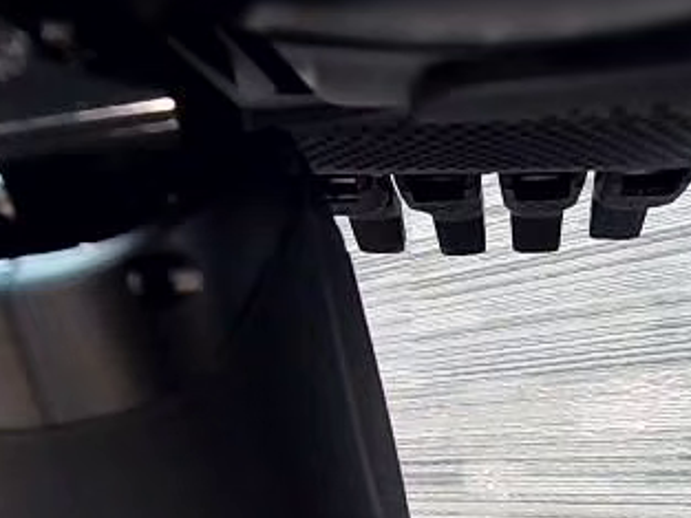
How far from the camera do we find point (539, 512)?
23.33 inches

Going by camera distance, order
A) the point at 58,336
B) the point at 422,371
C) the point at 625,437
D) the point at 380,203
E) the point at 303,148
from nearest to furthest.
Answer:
the point at 58,336
the point at 303,148
the point at 380,203
the point at 625,437
the point at 422,371

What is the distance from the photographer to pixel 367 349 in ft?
0.23

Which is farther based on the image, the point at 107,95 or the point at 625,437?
the point at 625,437

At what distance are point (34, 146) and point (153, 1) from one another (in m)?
0.01

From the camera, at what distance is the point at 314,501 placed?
54 millimetres

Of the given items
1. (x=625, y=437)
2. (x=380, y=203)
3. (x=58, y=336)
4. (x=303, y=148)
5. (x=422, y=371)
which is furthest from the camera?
(x=422, y=371)

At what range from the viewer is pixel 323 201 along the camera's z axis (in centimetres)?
6.6

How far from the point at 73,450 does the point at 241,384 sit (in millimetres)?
11

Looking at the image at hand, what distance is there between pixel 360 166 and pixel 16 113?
3.4 centimetres

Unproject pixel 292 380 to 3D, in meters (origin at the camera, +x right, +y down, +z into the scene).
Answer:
(-0.004, 0.010, 0.053)

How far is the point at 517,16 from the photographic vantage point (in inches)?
1.80

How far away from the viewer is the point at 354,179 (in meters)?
0.09

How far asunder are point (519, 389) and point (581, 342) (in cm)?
7.9

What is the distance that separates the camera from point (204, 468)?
0.159 feet

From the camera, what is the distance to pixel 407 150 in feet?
0.23

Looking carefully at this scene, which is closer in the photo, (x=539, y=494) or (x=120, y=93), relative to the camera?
(x=120, y=93)

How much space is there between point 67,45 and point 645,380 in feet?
1.98

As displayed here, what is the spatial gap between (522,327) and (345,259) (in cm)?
61.9

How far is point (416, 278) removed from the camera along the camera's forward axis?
2.496ft

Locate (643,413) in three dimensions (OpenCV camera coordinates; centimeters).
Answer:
(26.9, 13.9, 55.6)

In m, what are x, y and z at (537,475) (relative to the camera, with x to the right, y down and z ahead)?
(0.184, 0.209, 0.605)

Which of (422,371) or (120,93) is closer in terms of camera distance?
(120,93)
